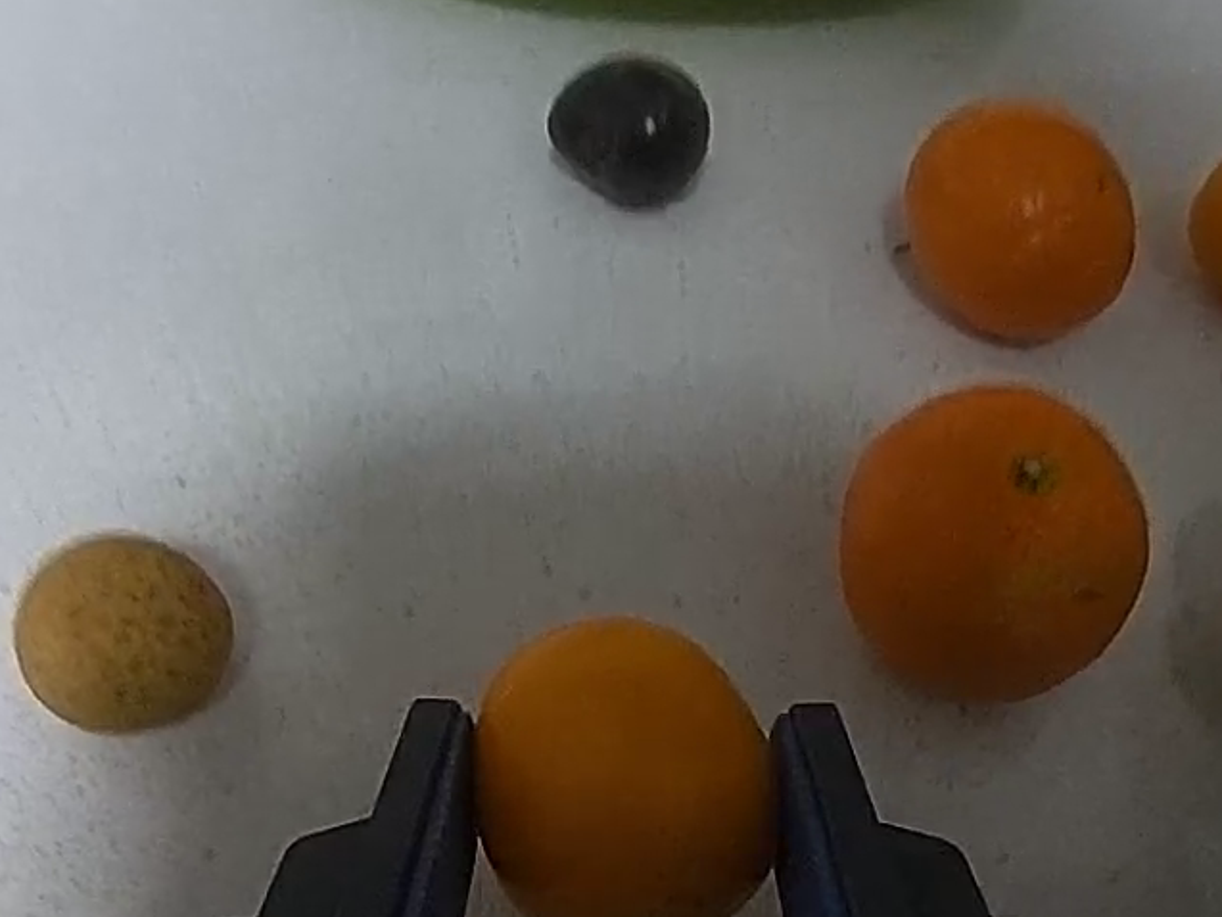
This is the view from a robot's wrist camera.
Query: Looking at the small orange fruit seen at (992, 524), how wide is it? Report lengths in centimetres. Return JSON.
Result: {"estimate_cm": 3.9}
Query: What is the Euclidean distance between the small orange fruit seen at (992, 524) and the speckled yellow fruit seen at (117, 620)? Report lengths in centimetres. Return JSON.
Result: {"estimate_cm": 10.3}
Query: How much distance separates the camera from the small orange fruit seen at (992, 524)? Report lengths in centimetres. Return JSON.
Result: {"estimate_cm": 13.2}
